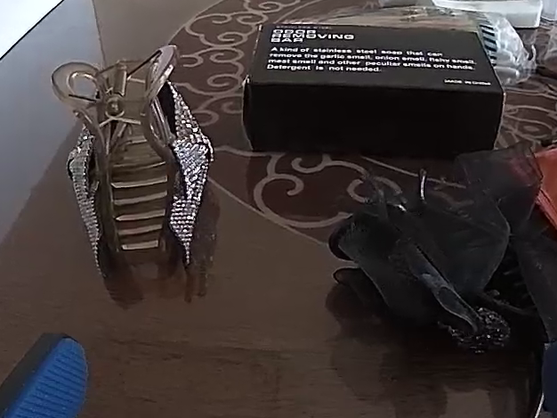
Toward the black box @ (373, 88), the black bow clip must move in the image in this vertical direction: up.
For the black bow clip to be centred across the width of the image, it must move to the left.
